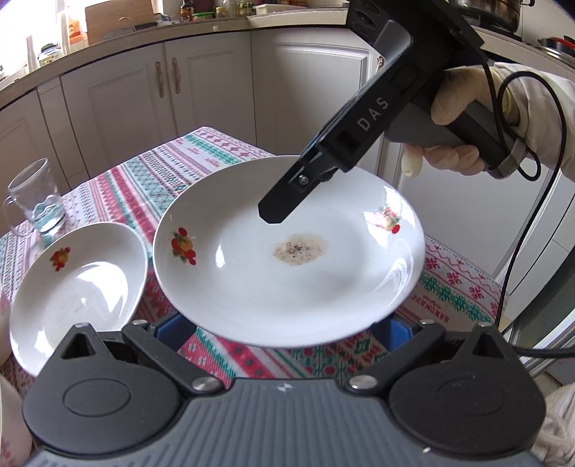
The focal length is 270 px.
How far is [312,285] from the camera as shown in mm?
167

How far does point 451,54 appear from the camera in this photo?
0.103 metres

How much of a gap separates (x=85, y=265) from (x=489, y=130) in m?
0.399

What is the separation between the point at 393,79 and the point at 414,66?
18 millimetres

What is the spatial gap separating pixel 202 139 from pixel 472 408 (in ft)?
1.693

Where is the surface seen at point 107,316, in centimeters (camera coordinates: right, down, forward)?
(-16.2, 6.9, 20.0)

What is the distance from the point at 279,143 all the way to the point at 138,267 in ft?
3.226

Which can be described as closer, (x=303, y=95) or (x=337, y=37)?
(x=337, y=37)

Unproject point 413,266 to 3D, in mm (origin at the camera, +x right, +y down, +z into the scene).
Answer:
(70, 14, 134)

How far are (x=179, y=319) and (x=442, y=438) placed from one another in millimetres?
113

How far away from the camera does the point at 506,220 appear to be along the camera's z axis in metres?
0.533

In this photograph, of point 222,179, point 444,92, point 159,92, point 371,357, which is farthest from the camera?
point 159,92

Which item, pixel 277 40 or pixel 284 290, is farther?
pixel 277 40

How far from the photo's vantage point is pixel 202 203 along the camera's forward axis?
19.8cm

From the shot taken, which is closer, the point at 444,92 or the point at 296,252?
the point at 444,92

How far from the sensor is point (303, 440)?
0.042m

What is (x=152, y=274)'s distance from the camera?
23.6cm

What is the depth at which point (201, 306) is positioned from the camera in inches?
5.27

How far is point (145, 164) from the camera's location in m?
0.406

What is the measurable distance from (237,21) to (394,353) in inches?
43.41

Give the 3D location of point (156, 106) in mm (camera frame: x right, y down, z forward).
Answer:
(-460, -482, 790)

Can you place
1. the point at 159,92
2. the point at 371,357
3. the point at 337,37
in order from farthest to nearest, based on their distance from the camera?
1. the point at 159,92
2. the point at 337,37
3. the point at 371,357

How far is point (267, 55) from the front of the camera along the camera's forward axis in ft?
2.805
